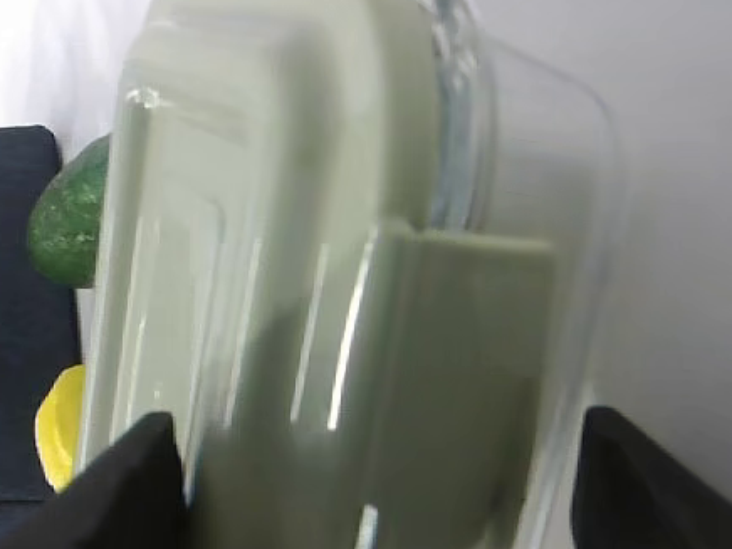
Q: farther from camera: pixel x=731, y=131 than pixel x=368, y=403? (yes/no)
A: Yes.
Q: the camera and pixel x=19, y=31 more than 130 centimeters apart? (yes/no)
A: No.
Q: Please give distance of pixel x=17, y=423 from pixel x=731, y=131. I need it in cm. Digits only.
A: 36.9
Q: Please report the distance between the lens and pixel x=47, y=363. I need it in cm. Digits only.
A: 41.8
Q: Checking: how far is pixel x=17, y=423 from my camera right now, in cm? Digits only.
A: 39.7
Q: Distance of pixel x=348, y=544 from camera < 6 centimeters? (yes/no)
A: No.
